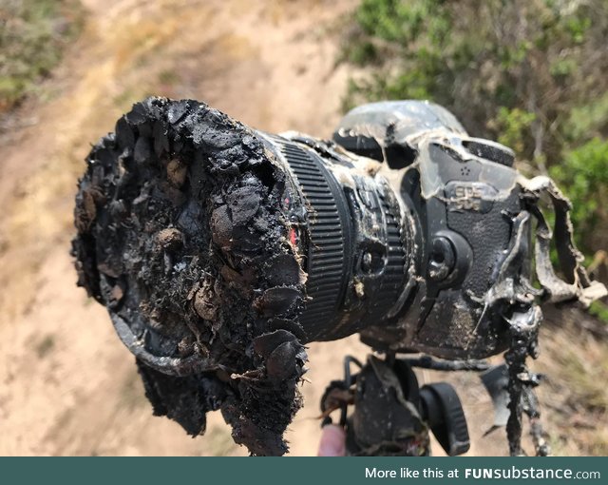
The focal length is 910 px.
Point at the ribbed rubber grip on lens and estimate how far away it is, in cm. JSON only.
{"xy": [321, 239], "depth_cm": 36.7}
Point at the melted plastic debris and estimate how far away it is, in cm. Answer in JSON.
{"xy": [195, 266], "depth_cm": 37.4}
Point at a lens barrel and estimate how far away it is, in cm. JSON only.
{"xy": [344, 238], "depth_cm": 37.9}
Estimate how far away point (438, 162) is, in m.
0.445
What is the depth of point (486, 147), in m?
0.452
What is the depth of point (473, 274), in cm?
43.6
